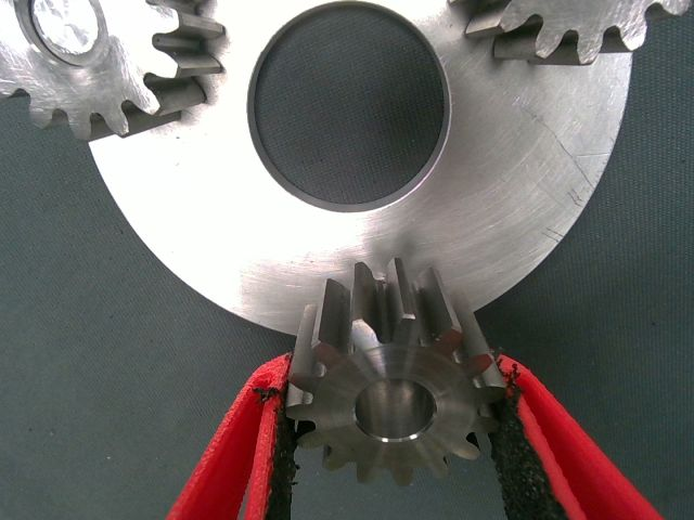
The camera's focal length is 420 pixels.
**What would you say the width of the smaller gear located at (394, 381) is?**
about 0.039 m

**Estimate how far the round silver disc plate located at (514, 170) lies from the smaller gear located at (394, 381) in the physical scene.**
about 0.063 m

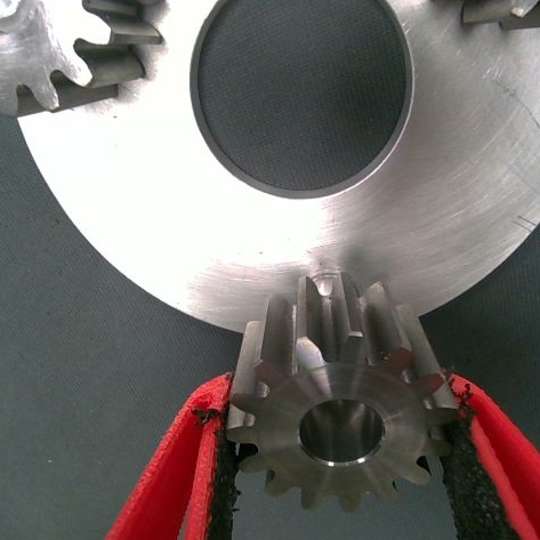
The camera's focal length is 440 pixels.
**Estimate how far the round silver plate located at (485, 151) lies from the smaller gear located at (340, 396) in the physical scene.**
about 0.067 m

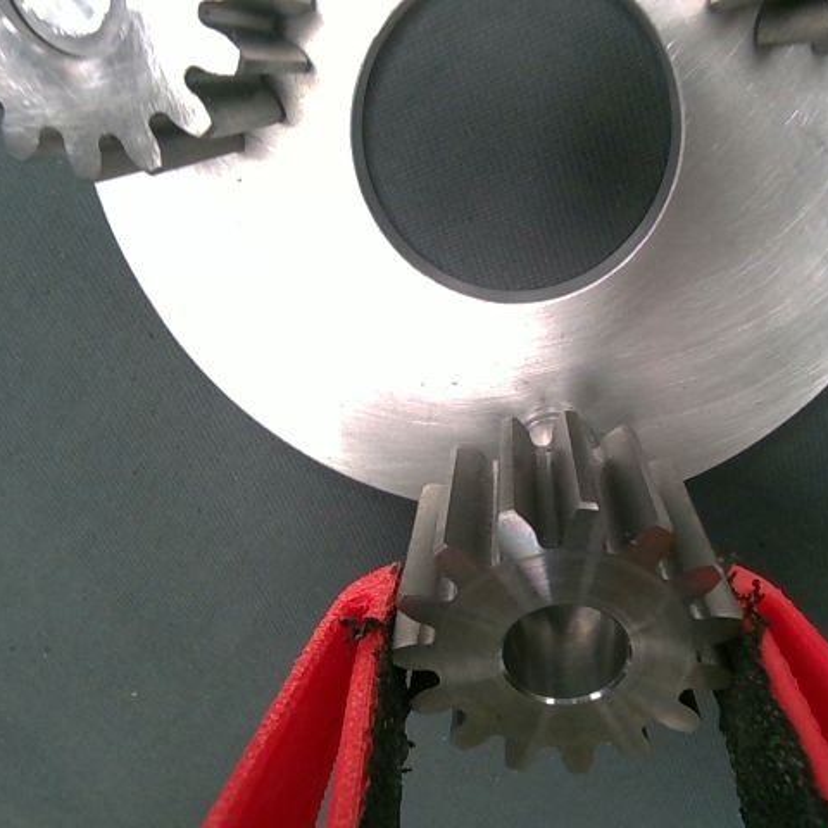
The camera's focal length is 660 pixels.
**Estimate how far the round silver disc plate located at (790, 232) lies from the smaller gear located at (568, 602) in the physical scene.**
about 0.069 m

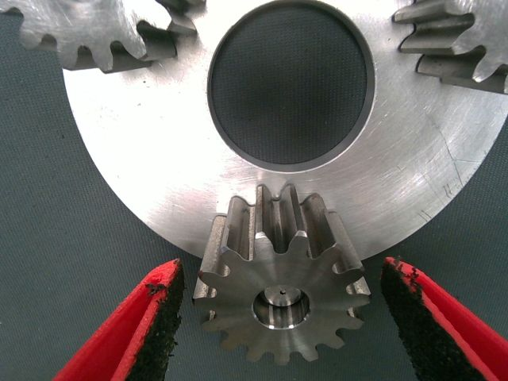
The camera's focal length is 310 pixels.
**Estimate how far the smaller gear located at (281, 285) lies from the round metal plate located at (155, 146) in the physical scene.**
about 0.058 m

